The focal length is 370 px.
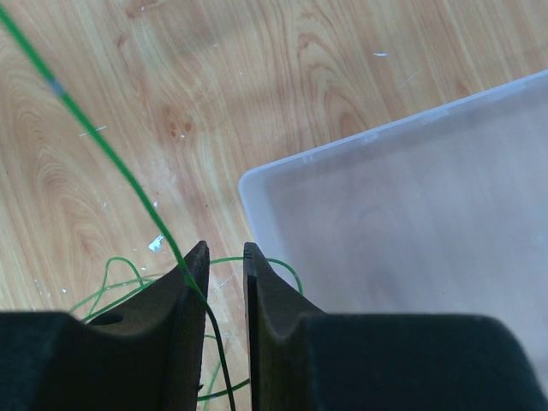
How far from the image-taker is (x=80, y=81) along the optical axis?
0.832 ft

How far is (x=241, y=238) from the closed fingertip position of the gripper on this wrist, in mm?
100

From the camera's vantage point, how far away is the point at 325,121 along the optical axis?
23.5 cm

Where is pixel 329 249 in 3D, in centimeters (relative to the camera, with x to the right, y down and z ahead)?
(3.5, 2.8, 24.1)

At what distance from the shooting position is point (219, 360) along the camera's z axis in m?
0.26

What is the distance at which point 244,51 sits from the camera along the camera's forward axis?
0.779 ft

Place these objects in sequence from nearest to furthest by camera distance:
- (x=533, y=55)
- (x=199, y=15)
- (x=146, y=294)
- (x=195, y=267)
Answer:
1. (x=146, y=294)
2. (x=195, y=267)
3. (x=533, y=55)
4. (x=199, y=15)

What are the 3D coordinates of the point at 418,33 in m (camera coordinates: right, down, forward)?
(0.085, -0.102, 0.224)

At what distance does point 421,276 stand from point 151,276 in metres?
0.18

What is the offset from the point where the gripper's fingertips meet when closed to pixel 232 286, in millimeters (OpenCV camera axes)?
(-10, 37, 103)

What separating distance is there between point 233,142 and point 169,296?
0.17 meters

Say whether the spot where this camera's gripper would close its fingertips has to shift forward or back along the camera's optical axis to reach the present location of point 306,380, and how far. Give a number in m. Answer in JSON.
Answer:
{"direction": "back", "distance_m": 0.114}

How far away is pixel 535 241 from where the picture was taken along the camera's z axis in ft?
0.74

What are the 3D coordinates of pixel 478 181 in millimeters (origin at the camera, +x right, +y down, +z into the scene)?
(119, -14, 226)

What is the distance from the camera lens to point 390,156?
0.757 feet

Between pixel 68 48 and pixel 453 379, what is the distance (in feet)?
1.00

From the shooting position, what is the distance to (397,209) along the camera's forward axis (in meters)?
0.23

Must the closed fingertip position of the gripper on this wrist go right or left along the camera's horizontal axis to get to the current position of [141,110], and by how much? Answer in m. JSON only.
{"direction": "left", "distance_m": 0.074}

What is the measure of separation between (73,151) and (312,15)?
191mm

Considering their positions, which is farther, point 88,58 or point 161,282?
point 88,58

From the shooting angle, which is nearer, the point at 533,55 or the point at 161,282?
the point at 161,282

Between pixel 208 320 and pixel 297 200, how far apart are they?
10.5cm

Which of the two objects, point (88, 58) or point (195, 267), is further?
point (88, 58)

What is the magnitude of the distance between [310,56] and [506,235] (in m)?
0.16

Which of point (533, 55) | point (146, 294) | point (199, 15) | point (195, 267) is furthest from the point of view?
point (199, 15)

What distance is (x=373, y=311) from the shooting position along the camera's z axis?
0.790 feet

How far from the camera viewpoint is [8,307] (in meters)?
0.28
